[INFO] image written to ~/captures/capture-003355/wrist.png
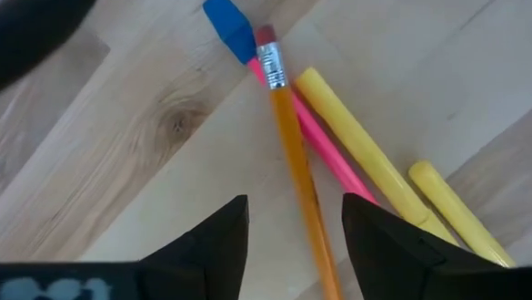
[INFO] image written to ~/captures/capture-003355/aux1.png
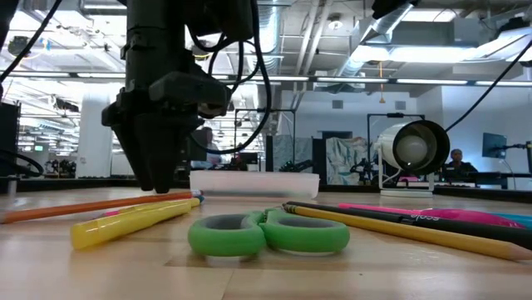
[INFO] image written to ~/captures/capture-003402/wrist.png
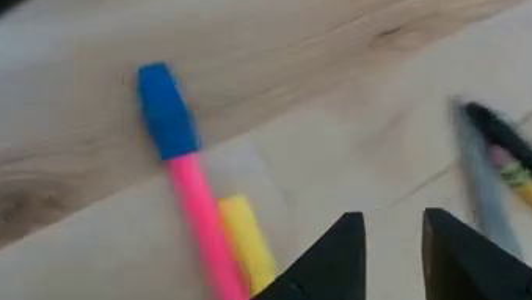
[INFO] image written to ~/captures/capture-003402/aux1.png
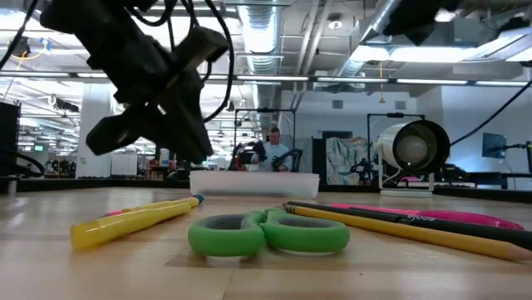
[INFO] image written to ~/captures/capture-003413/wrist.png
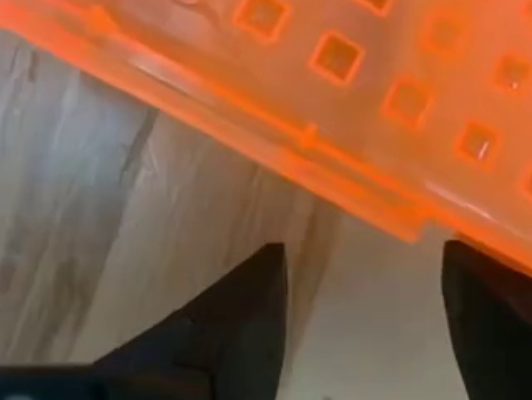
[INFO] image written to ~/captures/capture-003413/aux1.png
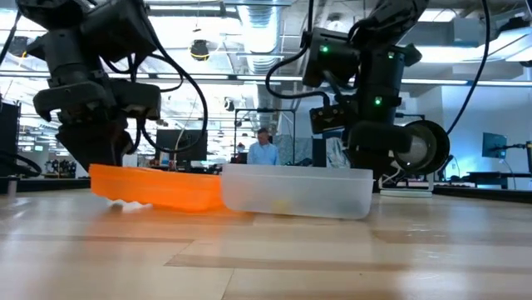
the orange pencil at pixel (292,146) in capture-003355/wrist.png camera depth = 11.2 cm
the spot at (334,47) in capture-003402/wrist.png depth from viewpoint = 16.8 cm
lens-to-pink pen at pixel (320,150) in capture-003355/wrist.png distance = 11.4 cm
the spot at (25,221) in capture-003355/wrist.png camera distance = 13.6 cm
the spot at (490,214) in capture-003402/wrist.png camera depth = 18.4 cm
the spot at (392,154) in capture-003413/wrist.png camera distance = 11.5 cm
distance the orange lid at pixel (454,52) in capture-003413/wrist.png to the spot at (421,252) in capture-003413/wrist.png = 4.5 cm
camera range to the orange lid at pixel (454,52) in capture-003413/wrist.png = 11.4 cm
